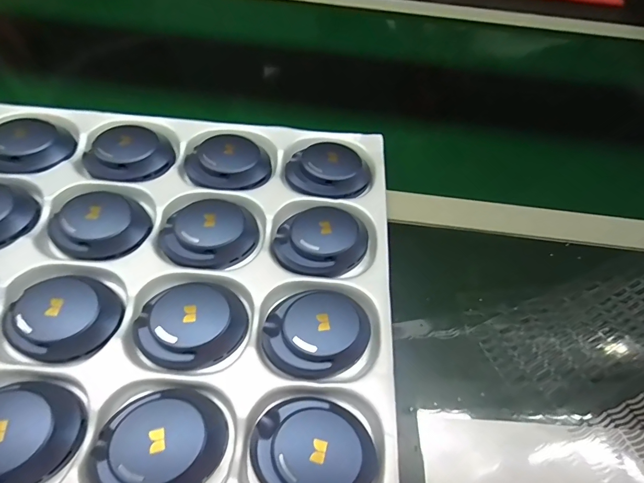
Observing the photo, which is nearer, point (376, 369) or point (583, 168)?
point (376, 369)

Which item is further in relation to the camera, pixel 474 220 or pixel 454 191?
pixel 454 191

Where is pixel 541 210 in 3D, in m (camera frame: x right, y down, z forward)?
(0.249, -0.035, 0.440)

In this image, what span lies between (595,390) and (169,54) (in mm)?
968

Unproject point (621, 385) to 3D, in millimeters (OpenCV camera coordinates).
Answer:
(271, 130, 350)

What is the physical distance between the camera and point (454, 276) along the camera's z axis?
0.397m

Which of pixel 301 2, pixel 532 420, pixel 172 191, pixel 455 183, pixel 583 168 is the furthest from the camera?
pixel 455 183

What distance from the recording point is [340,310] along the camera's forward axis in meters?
0.339

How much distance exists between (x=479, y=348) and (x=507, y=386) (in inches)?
1.48

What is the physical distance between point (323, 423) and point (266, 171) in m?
0.274

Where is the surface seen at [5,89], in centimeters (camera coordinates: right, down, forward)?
(-69.4, -33.3, 84.9)

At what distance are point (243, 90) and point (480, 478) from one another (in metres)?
0.879

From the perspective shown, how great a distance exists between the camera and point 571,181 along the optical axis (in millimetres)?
796

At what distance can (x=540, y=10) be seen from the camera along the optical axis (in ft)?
2.208

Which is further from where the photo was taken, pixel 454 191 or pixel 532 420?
pixel 454 191

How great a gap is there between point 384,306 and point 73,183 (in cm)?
34.3

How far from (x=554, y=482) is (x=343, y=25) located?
710 mm

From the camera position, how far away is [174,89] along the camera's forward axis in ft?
3.086

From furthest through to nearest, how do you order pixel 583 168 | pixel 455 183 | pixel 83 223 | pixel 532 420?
pixel 455 183 > pixel 583 168 > pixel 83 223 > pixel 532 420

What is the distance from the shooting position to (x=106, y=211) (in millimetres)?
376

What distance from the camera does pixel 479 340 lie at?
1.192ft

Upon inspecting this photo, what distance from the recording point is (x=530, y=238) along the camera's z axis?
0.430m

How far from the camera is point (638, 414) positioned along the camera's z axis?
1.109ft
